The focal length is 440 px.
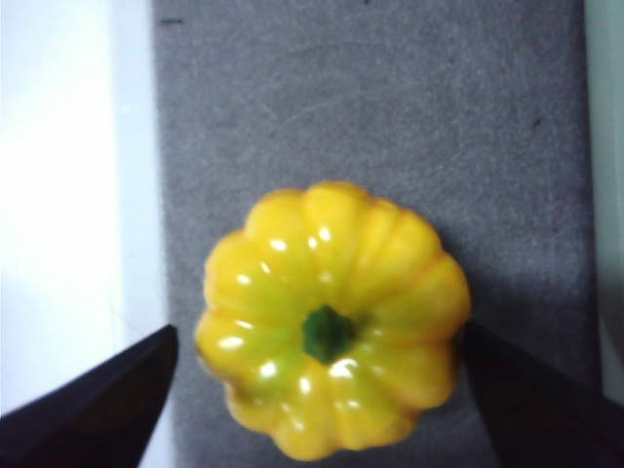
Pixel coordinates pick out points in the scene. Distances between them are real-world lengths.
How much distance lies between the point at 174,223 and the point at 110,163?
0.110 feet

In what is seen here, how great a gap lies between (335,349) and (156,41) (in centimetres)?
13.5

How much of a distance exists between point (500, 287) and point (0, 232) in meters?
0.19

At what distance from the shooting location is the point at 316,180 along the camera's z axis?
0.539 feet

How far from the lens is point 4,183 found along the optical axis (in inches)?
6.71

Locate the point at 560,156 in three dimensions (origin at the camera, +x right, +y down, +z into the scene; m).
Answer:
(0.087, -0.028, 0.161)

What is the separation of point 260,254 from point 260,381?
1.26 inches

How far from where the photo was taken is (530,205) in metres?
0.16

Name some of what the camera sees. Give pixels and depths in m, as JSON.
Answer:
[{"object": "dark grey table", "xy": [390, 117], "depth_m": 0.164}, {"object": "glossy yellow ribbed toy pumpkin", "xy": [331, 321], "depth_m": 0.106}]

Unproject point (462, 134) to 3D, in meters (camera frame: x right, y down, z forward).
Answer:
(0.053, -0.036, 0.163)

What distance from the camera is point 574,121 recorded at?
0.526 feet

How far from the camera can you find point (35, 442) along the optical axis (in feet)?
0.23

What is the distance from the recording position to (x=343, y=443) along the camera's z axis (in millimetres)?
111

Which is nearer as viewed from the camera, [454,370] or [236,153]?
[454,370]

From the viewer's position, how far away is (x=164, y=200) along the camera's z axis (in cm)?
16.7

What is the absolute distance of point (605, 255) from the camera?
0.13 m
